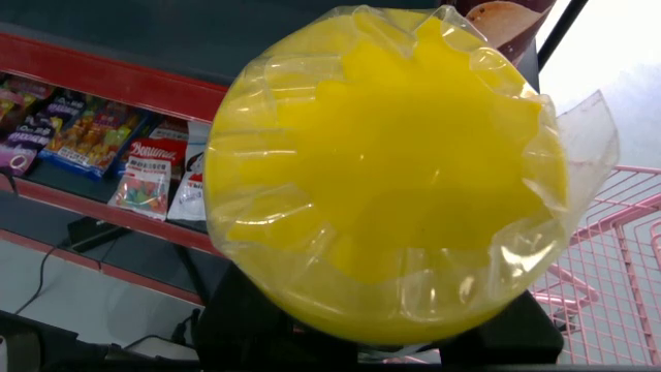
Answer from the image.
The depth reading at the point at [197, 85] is 30.1 cm.
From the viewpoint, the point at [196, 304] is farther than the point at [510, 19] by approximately 84.0 cm.
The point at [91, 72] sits 32.0 cm from the camera.
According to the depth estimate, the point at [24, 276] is 108.7 cm from the camera.
